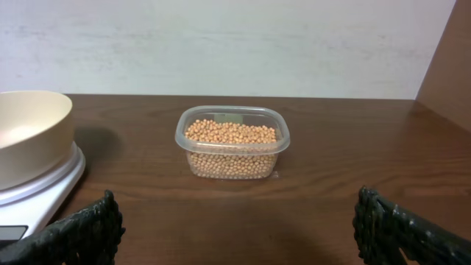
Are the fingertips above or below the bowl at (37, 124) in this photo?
Below
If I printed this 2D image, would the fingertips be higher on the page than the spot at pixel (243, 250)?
Yes
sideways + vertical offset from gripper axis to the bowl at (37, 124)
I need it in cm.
Left: 29.2 cm, down: 6.5 cm
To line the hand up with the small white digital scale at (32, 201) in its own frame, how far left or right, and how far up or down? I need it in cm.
Left: 23.5 cm, down: 11.7 cm
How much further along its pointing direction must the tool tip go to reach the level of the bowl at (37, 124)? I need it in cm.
Approx. 24.8 cm
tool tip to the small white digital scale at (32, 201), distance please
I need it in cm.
Approx. 29.9 cm
